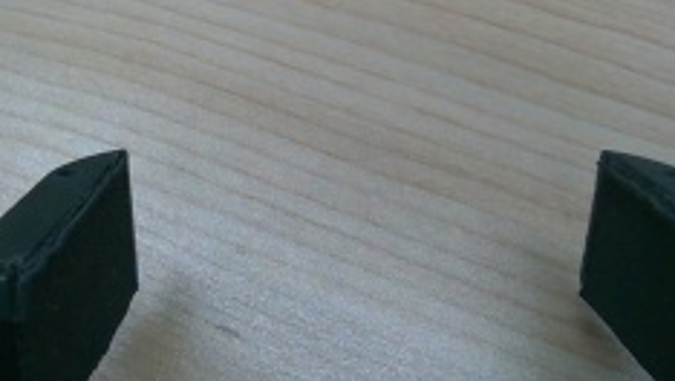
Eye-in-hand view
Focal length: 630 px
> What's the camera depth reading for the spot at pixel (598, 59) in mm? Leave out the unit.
137
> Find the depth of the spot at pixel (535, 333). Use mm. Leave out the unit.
110
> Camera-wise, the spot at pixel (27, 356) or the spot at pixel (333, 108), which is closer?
spot at pixel (27, 356)
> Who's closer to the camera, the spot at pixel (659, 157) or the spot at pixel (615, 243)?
spot at pixel (615, 243)
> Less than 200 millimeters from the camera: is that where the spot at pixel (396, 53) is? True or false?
true
